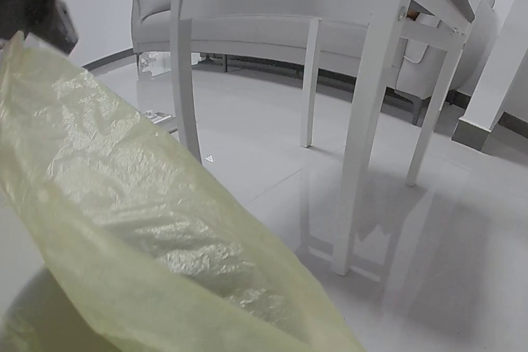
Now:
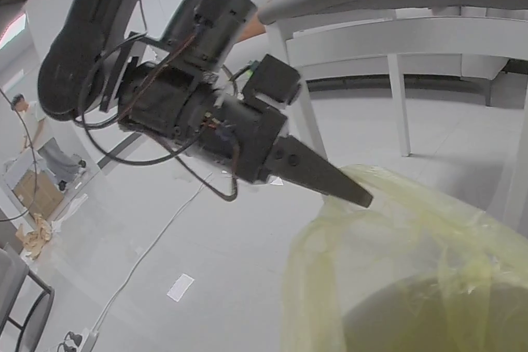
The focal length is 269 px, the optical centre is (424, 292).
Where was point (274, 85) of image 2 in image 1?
moved
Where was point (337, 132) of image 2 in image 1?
[256, 112]
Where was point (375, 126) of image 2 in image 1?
[294, 115]
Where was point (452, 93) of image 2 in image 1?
[385, 106]
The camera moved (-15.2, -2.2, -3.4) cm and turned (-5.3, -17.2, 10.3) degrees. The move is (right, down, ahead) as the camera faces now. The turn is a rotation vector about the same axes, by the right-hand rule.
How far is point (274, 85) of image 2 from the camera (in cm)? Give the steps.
In image 1: it moved, so can't triangulate
Estimated depth: about 15.0 cm
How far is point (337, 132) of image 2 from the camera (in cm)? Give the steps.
In image 1: (256, 112)
Lens distortion: too large to triangulate
Estimated depth: about 90.6 cm
